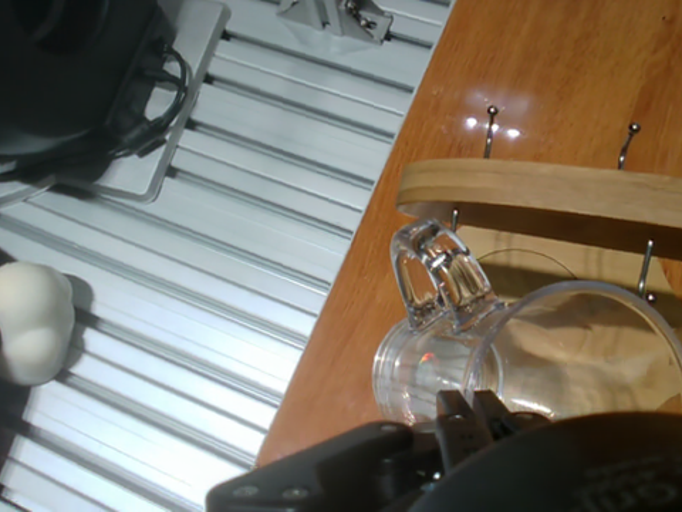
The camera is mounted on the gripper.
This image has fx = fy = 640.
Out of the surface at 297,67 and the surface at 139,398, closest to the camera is the surface at 139,398.
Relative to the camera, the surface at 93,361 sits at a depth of 19.4 in.
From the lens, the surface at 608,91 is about 19.7 in away.
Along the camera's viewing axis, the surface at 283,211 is 20.2 in out.
